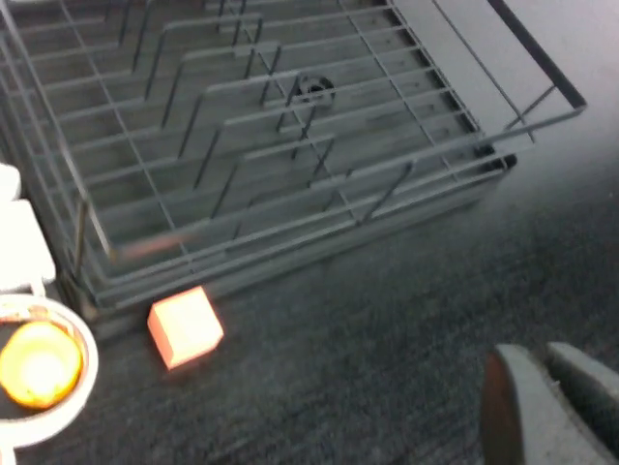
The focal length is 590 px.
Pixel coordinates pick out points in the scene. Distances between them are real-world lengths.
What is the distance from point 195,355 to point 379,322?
0.159 meters

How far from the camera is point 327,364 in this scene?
0.457m

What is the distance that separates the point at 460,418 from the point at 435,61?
0.417 meters

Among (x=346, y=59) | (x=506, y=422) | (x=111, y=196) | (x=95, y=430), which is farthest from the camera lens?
(x=346, y=59)

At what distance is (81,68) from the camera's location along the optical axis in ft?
1.650

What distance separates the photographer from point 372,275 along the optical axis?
51.3 centimetres

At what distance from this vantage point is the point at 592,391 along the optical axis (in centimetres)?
9.2

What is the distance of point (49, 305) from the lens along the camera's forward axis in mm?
392

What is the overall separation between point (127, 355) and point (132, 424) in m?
0.048

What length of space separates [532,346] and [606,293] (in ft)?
0.410

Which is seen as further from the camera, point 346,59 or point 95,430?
point 346,59

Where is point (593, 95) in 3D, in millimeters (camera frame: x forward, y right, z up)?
(763, 370, 194)

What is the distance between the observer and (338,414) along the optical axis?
0.440 m

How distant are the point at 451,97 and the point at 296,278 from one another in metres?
0.310

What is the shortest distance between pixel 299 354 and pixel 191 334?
0.095 metres

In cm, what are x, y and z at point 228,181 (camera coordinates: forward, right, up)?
(48.5, -6.4, 5.3)

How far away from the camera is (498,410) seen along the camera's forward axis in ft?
0.291

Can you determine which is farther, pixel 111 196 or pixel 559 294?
pixel 559 294

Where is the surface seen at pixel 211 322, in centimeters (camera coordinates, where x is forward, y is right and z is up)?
(40.5, -6.5, -5.3)

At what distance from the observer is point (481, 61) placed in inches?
28.25

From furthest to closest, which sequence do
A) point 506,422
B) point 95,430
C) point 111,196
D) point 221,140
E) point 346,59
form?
1. point 346,59
2. point 221,140
3. point 111,196
4. point 95,430
5. point 506,422

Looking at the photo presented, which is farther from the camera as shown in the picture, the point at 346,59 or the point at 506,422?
the point at 346,59

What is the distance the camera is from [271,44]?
1.936 ft
